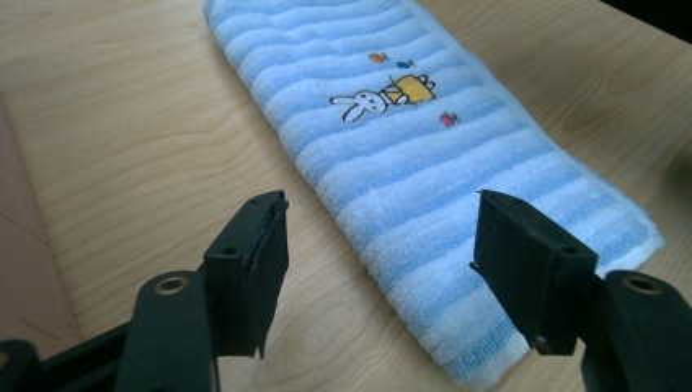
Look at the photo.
Q1. Can you see a small rabbit motif? Answer yes or no.
A1. Yes.

Q2. Quick check: how far is the towel at [423, 164] from the spot at pixel [573, 273] in cm?
A2. Roughly 9.9 cm.

Q3. How far apart are the spot at pixel [405, 118] and the spot at pixel [167, 110] in real space, point to point in cm?
A3. Roughly 13.0 cm.

